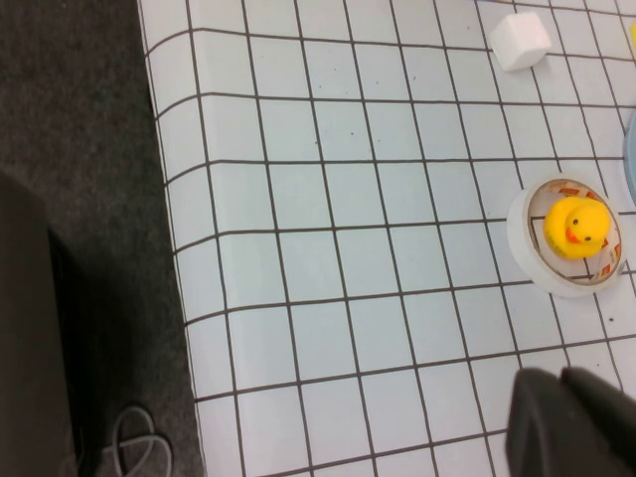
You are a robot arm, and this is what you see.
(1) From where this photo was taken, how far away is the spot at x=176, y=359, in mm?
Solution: 1010 mm
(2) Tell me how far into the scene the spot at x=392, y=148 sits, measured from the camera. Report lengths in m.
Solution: 0.441 m
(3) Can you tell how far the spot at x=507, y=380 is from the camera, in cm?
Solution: 40.6 cm
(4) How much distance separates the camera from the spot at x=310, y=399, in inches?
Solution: 14.5 in
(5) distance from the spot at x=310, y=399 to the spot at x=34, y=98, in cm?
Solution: 91.5 cm
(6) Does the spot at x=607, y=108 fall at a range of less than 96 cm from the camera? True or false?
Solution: True
